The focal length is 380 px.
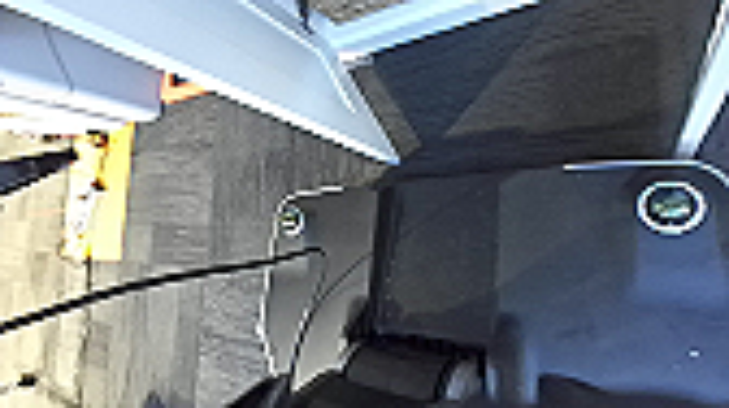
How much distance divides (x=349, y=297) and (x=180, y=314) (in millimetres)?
953

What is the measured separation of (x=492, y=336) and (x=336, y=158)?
0.663m

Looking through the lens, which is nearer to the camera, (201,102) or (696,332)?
(696,332)

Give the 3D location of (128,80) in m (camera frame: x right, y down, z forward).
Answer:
(-0.851, -0.472, 1.412)

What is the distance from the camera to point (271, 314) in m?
0.684

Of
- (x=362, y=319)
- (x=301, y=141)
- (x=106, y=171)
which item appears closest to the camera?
(x=362, y=319)

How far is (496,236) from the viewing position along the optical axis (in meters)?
0.537

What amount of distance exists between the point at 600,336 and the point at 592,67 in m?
0.538

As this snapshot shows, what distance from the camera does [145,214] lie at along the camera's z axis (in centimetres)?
153.4

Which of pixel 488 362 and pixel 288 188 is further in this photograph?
pixel 288 188

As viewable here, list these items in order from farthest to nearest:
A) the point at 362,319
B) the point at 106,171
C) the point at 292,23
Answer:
1. the point at 106,171
2. the point at 292,23
3. the point at 362,319

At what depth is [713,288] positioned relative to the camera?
0.371 metres

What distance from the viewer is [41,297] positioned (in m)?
1.956

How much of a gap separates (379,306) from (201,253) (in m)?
0.907

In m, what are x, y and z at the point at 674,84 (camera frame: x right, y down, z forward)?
(0.547, -0.207, 0.641)

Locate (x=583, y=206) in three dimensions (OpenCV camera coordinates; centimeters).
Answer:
(27.7, 0.0, 45.5)

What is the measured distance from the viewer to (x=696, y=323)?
14.62 inches

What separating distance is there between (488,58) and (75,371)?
6.716 ft

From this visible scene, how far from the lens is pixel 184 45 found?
466 millimetres

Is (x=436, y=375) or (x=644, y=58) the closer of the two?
(x=436, y=375)

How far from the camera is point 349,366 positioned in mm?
472

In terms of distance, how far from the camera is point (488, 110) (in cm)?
81.6

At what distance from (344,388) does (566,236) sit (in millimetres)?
317
